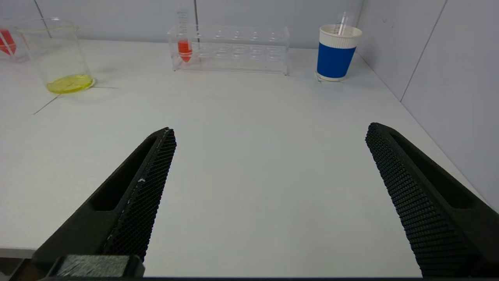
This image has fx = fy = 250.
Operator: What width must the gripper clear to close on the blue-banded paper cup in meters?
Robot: Approximately 0.063 metres.
